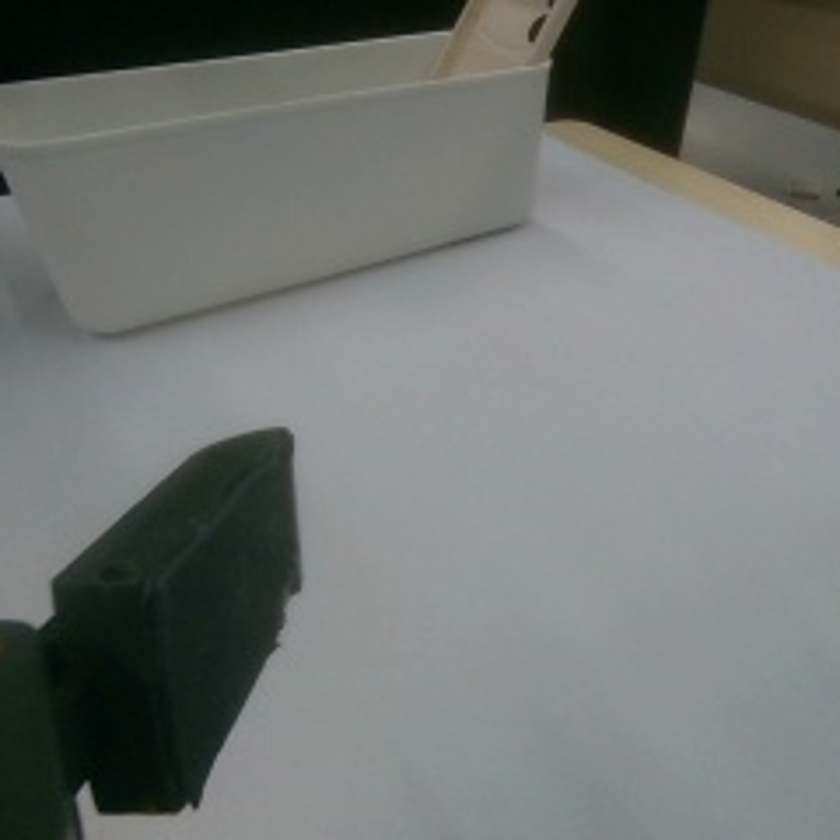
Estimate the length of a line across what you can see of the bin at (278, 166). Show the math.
Physical size ≈ 26.0 cm
Edges: (23, 214), (544, 122)
Size in the image = √((544 - 23)² + (214 - 122)²) = 529 px
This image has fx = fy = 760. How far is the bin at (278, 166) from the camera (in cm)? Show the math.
Distance = focal length × physical size / size in the image = 760 × 26.0 / 529 = 37.4 cm
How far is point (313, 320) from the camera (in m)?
0.375
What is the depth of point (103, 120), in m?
0.386
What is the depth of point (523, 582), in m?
0.249
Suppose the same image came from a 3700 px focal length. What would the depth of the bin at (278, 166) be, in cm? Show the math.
Distance = focal length × physical size / size in the image = 3700 × 26.0 / 529 = 181.9 cm
